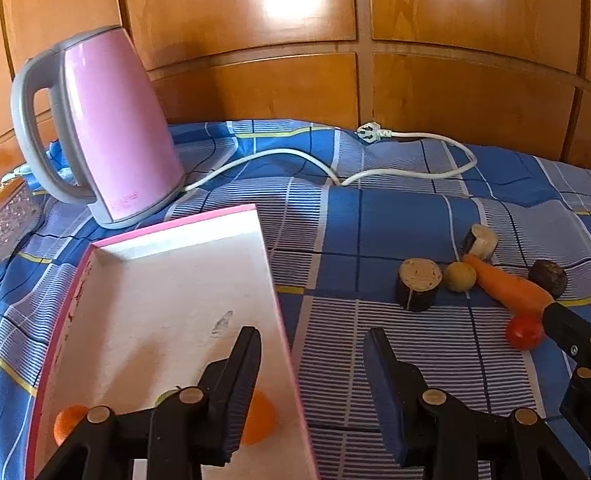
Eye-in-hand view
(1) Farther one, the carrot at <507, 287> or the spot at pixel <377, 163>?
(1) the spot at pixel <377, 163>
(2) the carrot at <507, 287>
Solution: 1
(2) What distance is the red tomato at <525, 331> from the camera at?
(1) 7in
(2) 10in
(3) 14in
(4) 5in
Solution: 1
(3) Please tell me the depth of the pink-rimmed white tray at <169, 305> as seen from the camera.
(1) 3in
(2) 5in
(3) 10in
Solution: 3
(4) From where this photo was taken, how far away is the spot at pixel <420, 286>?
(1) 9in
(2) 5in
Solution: 1
